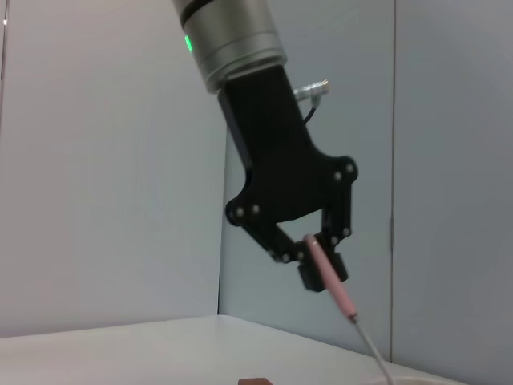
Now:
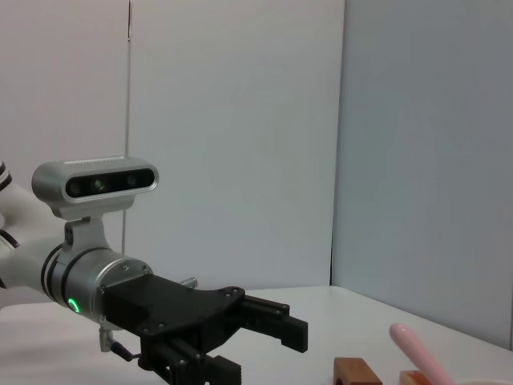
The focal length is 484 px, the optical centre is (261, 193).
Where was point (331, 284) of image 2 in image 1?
[219, 313]
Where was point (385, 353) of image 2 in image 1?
[281, 373]
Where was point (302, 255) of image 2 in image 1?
[190, 285]
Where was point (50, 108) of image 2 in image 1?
out of view
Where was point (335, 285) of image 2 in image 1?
[223, 313]
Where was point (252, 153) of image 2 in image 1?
[140, 179]
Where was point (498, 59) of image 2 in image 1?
[371, 98]
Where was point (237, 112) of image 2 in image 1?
[124, 137]
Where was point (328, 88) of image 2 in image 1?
[215, 118]
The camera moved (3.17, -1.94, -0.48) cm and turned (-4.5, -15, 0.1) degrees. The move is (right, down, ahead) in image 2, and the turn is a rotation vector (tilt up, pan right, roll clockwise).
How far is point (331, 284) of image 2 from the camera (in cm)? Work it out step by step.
In image 1: (219, 313)
Lens distortion: small
Corrected for the turn = (219, 313) rotated by (4.5, 15, -0.1) degrees = (347, 274)
Parallax in x = 347 - 331 = 16 px
Pixels from centre = 347 - 261 = 86 px
Depth = (focal length × move right - pixels from centre × move ahead) / parallax = (484 × 3.17 - 86 × (-0.48)) / 16 = (1534.28 - (-41.28)) / 16 = 1575.56 / 16 = 98.5 cm
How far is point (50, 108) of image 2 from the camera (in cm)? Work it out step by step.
In image 1: out of view, so can't triangulate
Estimated depth ≈ 77.3 cm
